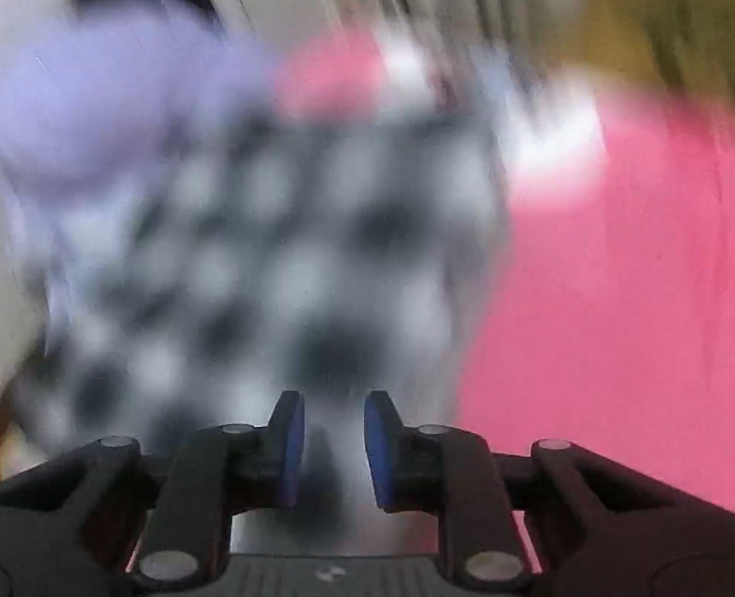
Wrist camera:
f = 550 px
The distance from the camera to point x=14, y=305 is 104.7 centimetres.
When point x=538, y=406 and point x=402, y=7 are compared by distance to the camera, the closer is point x=538, y=406.
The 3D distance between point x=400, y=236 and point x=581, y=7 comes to 132.5 centimetres.
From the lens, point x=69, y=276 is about 56.9 centimetres away.
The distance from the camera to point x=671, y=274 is 28.1 centimetres.
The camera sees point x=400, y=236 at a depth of 28.3 centimetres.
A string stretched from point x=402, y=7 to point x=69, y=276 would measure 114.1 centimetres.
